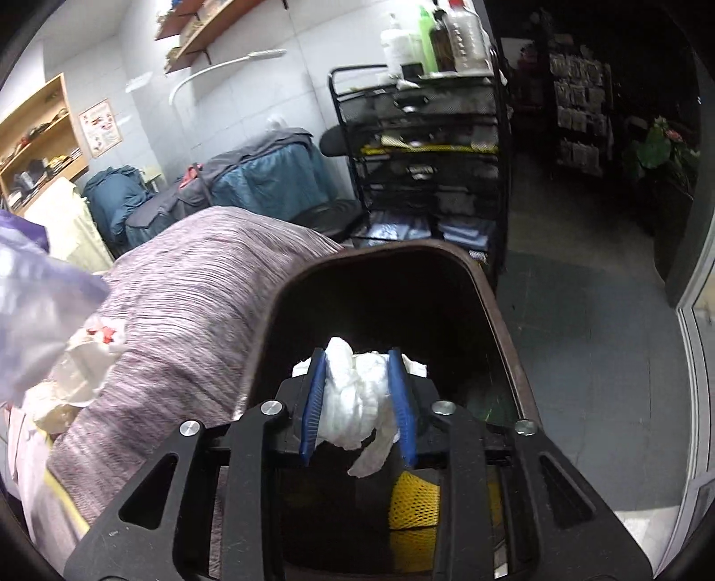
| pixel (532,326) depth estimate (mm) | 885 |
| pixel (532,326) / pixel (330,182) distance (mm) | 1073 |
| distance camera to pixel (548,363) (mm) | 756 |
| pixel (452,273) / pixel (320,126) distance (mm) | 1135 |
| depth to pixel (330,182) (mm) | 1222 |
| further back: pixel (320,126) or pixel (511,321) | pixel (320,126) |
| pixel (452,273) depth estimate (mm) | 267 |
